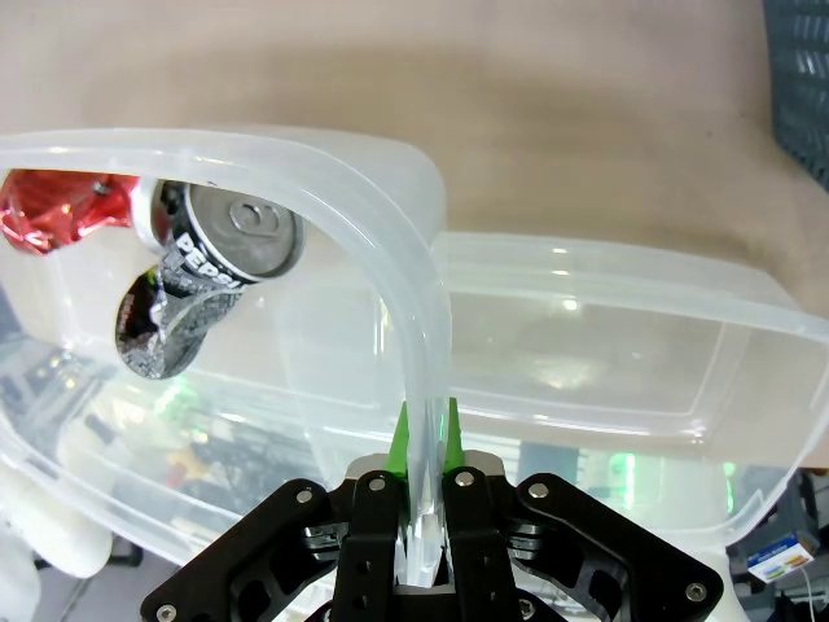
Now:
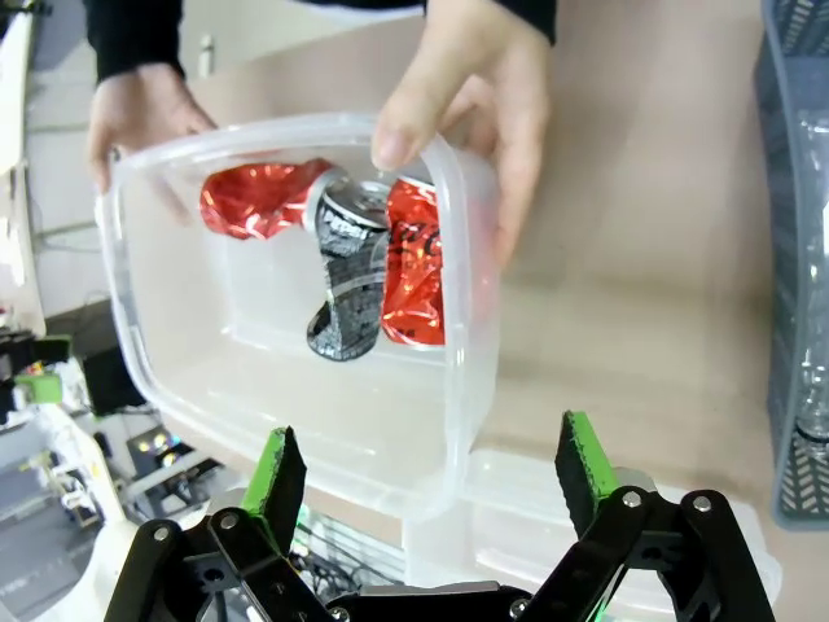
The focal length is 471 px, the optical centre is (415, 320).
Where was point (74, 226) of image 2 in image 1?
out of view
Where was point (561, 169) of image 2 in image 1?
out of view
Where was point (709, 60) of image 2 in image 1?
out of view
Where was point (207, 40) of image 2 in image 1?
out of view
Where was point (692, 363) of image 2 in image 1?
[670, 66]
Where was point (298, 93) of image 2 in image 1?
out of view
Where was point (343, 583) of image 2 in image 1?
[260, 469]
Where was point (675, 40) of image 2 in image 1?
out of view
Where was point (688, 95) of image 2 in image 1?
out of view
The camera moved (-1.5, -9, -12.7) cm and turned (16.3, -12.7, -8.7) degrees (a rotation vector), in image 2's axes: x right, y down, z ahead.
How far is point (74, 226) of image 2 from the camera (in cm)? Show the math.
In image 1: out of view, so can't triangulate
Depth by eye ≈ 239.2 cm
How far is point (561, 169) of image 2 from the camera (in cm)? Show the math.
In image 1: out of view, so can't triangulate
Depth by eye ≈ 34.0 cm
